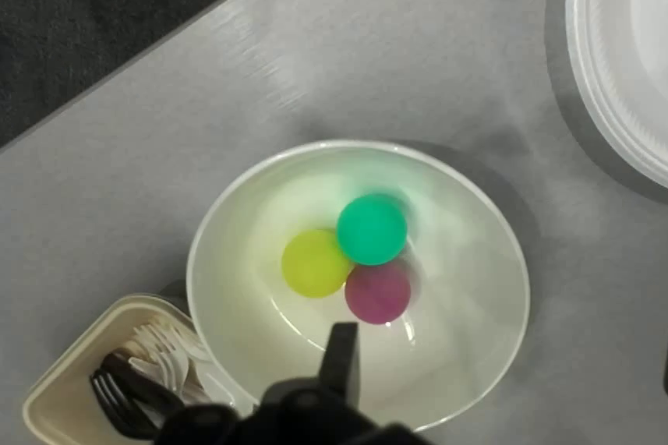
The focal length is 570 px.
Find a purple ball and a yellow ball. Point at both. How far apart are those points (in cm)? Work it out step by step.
Purple ball: pixel (378, 284), depth ~ 33.4 cm
Yellow ball: pixel (316, 267), depth ~ 32.9 cm
Difference across the image ~ 3.7 cm
Depth difference = 33.4 - 32.9 = 0.5 cm
Distance = sqrt(difference across the image**2 + depth difference**2) = sqrt(3.7**2 + 0.5**2) = 3.7 cm
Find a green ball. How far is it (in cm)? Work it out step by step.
Location: (371, 230)
Edge pixels: (355, 199), (387, 261)
Size in the image = sqrt((387 - 355)**2 + (261 - 199)**2) = 70 px
Real size ~ 3.9 cm
Depth = focal length * real size / size in the image = 570 * 3.9 / 70 = 31.8 cm
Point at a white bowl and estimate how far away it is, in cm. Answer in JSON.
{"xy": [437, 354], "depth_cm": 35.2}
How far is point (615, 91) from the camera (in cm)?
29.2
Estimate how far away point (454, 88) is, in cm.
31.4
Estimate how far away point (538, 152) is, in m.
0.329
